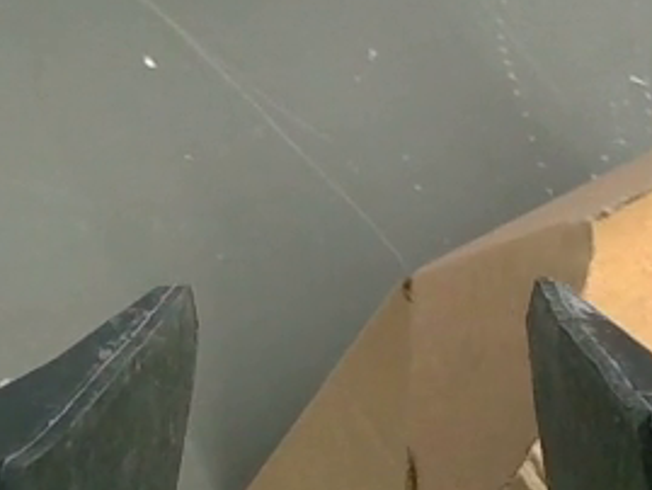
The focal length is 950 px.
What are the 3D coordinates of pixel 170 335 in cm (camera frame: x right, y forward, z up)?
(-2.1, 13.2, -1.2)

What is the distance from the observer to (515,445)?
0.19 meters

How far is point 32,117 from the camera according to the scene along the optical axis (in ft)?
1.31

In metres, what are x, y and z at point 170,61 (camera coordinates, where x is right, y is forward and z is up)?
(-0.071, 0.433, 0.084)

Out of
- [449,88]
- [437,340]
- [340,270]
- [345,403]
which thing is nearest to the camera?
[437,340]

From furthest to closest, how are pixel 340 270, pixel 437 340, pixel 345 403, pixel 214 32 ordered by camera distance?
1. pixel 214 32
2. pixel 340 270
3. pixel 345 403
4. pixel 437 340

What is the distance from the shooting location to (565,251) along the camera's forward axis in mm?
169

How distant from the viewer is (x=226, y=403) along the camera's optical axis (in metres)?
0.37

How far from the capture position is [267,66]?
44.8 centimetres

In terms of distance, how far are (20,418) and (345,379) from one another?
0.15m

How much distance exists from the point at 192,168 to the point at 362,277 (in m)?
0.09

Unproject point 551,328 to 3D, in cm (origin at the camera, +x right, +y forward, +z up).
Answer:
(3.1, 13.0, -1.1)

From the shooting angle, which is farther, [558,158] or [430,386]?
[558,158]

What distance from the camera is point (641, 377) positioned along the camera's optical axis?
0.10 metres

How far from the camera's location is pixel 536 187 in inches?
18.32

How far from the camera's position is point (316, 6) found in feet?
1.56

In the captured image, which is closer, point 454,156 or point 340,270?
point 340,270

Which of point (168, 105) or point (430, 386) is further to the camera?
point (168, 105)

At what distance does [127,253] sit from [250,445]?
9.1 cm

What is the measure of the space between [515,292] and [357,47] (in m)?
0.31

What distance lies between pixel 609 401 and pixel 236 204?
31.9 cm

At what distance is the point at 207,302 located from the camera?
0.39 m

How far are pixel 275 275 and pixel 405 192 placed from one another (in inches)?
3.13
